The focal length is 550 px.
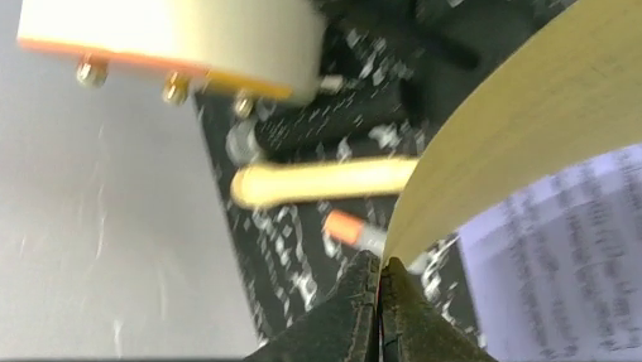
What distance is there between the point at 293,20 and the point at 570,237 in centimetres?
27.2

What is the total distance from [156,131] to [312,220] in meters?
0.262

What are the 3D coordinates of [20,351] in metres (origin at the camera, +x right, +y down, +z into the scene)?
(-0.259, 0.149, 0.501)

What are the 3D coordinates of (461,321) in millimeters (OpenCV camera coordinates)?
(118, 117, 443)

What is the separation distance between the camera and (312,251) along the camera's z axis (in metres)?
0.570

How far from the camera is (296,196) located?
0.548m

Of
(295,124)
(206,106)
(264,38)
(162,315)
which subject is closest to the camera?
(264,38)

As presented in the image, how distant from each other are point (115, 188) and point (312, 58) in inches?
11.48

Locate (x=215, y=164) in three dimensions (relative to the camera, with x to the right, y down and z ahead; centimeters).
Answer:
(-12.9, -2.0, 70.2)

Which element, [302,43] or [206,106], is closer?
[302,43]

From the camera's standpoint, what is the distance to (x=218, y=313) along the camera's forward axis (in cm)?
63.4

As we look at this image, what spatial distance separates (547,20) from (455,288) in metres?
0.226

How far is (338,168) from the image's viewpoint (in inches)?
20.10

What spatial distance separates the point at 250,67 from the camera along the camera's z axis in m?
0.419

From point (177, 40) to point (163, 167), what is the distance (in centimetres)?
32.7

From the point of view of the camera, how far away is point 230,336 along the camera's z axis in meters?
0.627

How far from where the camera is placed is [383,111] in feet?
1.542

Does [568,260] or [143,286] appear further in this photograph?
[143,286]

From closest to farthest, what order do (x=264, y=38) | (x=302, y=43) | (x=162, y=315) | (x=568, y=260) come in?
(x=568, y=260), (x=264, y=38), (x=302, y=43), (x=162, y=315)

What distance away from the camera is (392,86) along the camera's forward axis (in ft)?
1.516

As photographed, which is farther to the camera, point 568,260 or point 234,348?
point 234,348

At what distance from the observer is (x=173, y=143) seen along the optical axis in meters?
0.719

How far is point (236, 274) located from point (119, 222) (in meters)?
0.143
